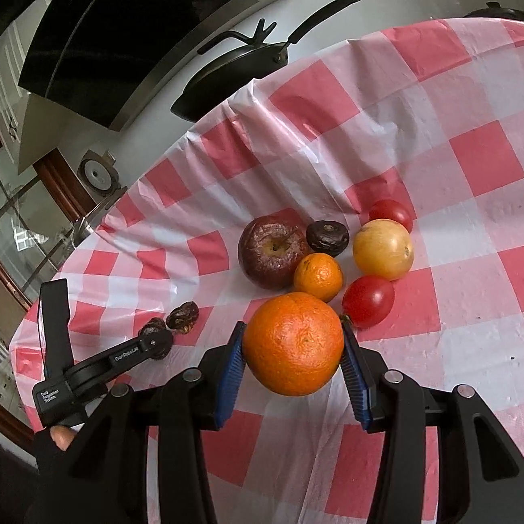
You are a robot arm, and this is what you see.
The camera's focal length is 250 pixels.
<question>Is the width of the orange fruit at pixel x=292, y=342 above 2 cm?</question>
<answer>Yes.</answer>
